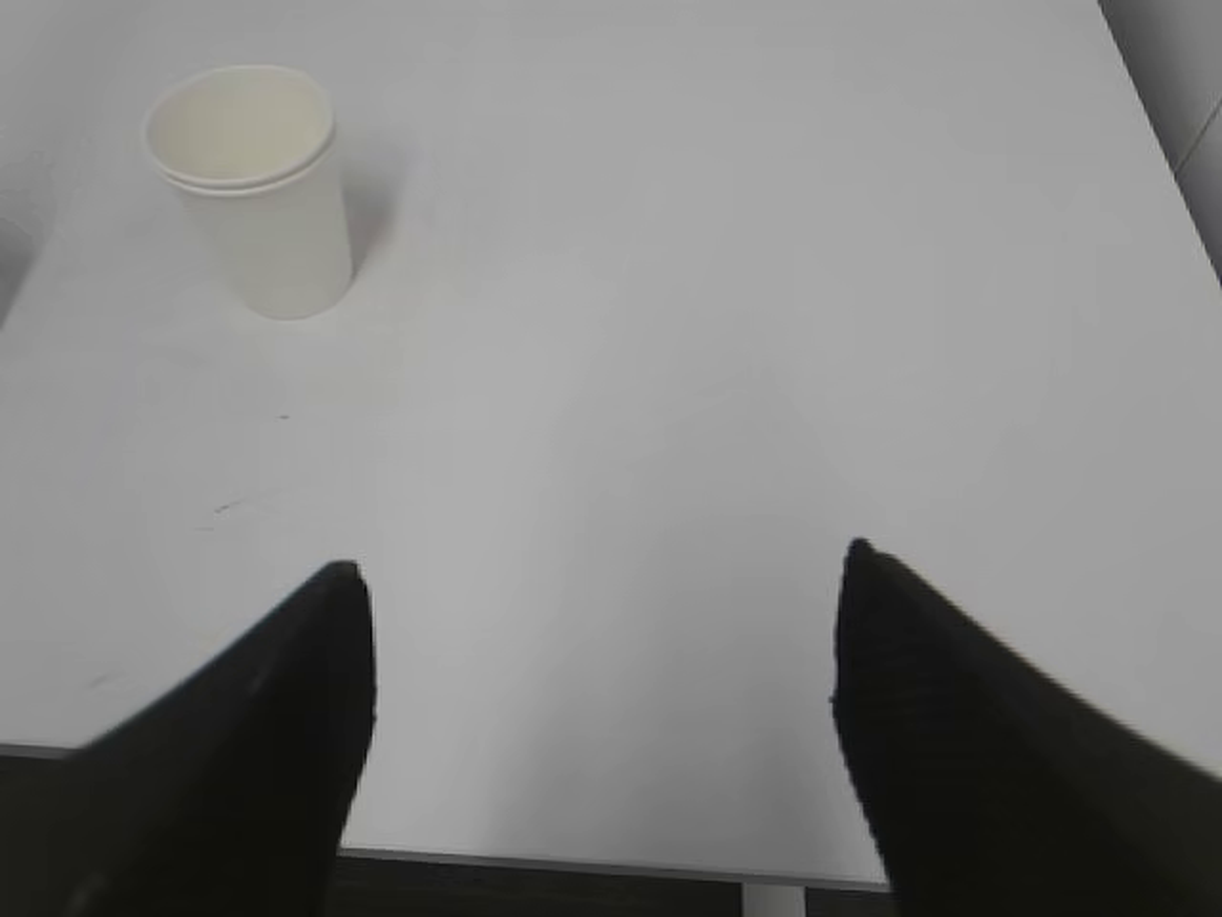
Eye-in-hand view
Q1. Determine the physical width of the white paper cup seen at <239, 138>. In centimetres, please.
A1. 6.2

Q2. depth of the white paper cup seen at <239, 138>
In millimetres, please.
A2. 404

